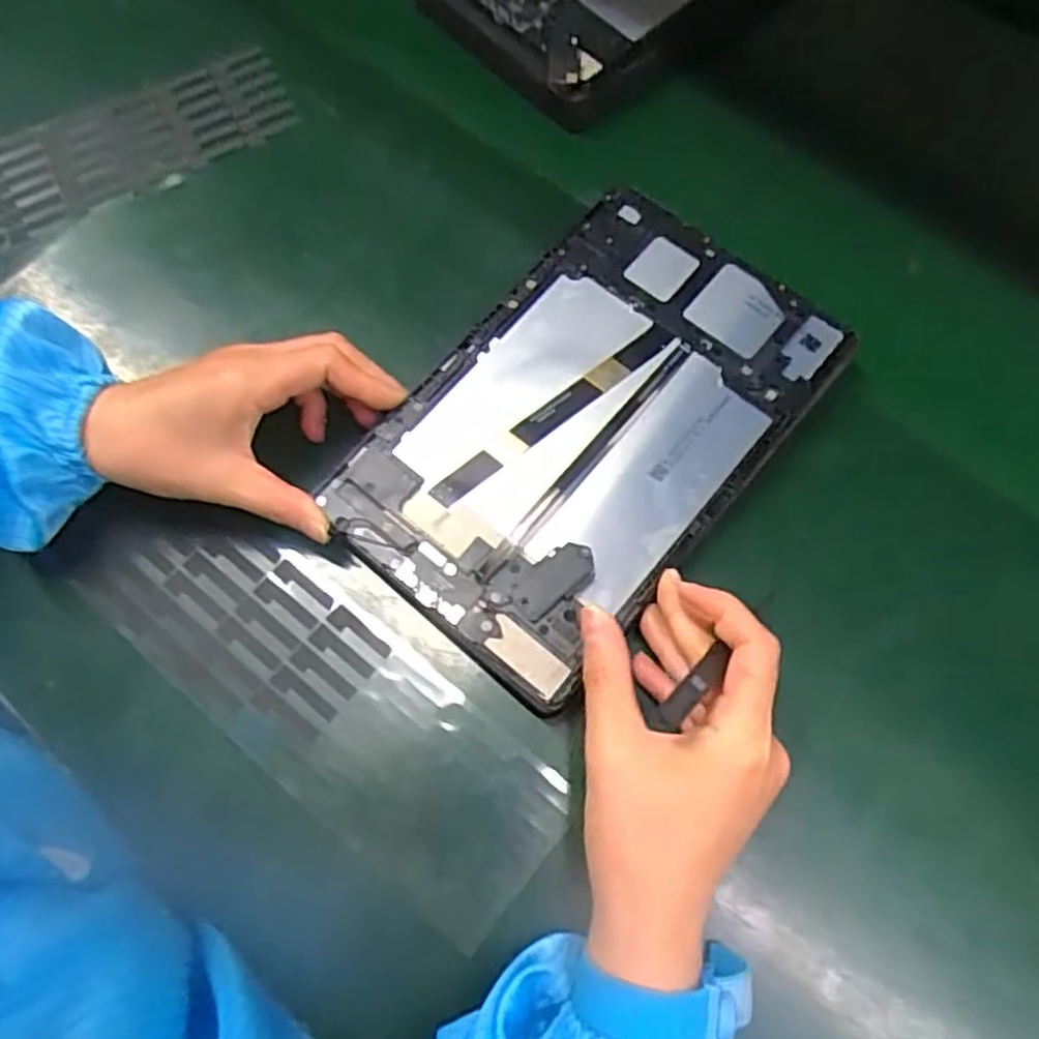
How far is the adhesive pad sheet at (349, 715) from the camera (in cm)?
37.4
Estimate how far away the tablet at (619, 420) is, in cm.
38.9
